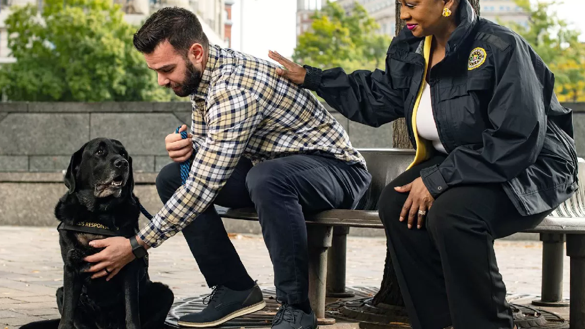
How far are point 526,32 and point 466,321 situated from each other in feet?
183

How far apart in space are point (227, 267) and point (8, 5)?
71.2 m

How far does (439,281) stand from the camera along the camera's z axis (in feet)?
11.9

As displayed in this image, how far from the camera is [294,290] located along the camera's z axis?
3.78 meters

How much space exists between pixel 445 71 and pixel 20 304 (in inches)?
127

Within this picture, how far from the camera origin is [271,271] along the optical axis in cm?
749

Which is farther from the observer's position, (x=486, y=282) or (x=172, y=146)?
(x=172, y=146)

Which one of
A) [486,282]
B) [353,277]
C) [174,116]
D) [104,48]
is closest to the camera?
[486,282]

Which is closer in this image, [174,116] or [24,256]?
[24,256]

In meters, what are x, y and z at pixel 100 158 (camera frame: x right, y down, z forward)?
(-0.91, -0.03, 4.00)

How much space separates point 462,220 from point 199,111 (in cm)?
161

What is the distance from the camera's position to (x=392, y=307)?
4610 millimetres

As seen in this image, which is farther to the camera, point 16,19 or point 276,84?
point 16,19

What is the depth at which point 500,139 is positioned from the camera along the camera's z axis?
3321mm

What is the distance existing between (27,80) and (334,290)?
135 ft

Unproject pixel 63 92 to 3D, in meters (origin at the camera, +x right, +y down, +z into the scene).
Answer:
(-12.20, -3.84, 45.00)

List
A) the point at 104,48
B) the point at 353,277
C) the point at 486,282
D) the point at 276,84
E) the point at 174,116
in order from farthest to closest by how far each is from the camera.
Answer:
the point at 104,48
the point at 174,116
the point at 353,277
the point at 276,84
the point at 486,282

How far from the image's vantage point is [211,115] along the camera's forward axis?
3894 millimetres

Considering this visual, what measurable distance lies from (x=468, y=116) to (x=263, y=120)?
1042 mm

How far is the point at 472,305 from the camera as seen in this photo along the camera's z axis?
10.9 feet

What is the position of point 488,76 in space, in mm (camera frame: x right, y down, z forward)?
(794, -355, 3445)

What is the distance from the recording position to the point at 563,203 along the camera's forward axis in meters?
3.85

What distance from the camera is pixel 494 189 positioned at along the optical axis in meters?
3.36
